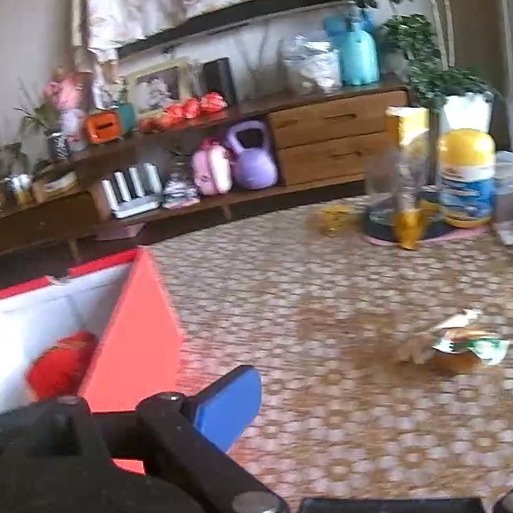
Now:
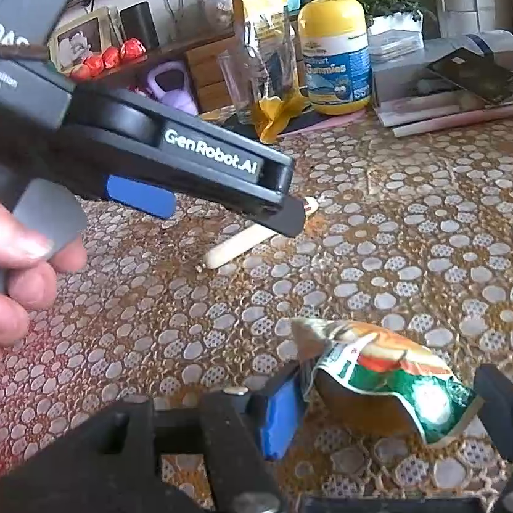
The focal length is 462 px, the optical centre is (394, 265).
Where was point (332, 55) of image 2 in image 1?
[468, 181]
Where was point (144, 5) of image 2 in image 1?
[225, 61]
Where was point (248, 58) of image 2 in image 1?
[400, 177]
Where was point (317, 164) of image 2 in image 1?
[460, 276]
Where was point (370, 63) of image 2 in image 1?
[494, 186]
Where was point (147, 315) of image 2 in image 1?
[352, 394]
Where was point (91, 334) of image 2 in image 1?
[301, 405]
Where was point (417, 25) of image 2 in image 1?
[486, 105]
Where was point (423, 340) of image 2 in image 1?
out of view
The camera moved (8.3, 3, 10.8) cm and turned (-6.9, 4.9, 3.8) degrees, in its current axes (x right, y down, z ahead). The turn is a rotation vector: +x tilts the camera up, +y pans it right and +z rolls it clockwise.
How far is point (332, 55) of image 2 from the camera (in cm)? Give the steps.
Match in image 1: (468, 181)
Lens distortion: too large to triangulate
Depth ≈ 36.7 cm
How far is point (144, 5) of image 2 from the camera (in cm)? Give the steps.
Match in image 1: (225, 61)
Lens distortion: too large to triangulate
Depth ≈ 137.5 cm
